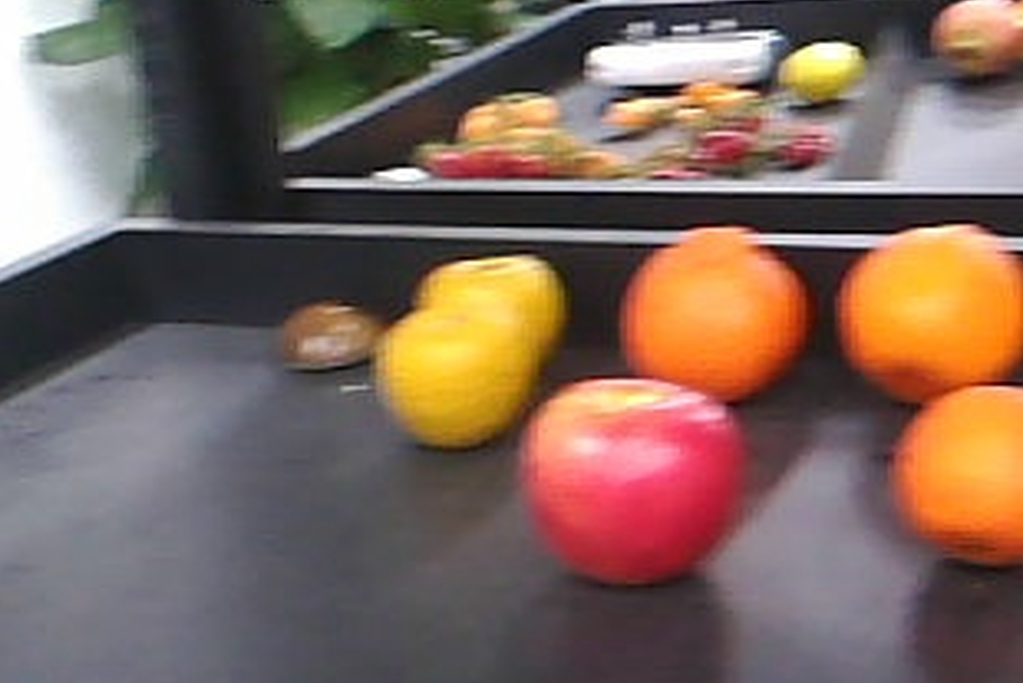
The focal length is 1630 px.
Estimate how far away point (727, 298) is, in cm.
87.6
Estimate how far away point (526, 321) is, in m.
0.93
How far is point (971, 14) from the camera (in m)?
1.52
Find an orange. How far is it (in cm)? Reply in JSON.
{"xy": [938, 308], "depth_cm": 82.5}
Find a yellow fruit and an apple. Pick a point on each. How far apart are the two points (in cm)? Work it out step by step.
Yellow fruit: pixel (457, 364), depth ≈ 86.4 cm
Apple: pixel (631, 463), depth ≈ 68.1 cm
Offset in the image plane ≈ 9.6 cm
Depth offset = 86.4 - 68.1 = 18.3 cm
Straight-line distance = √(offset in the image plane² + depth offset²) = √(9.6² + 18.3²) = 20.7 cm
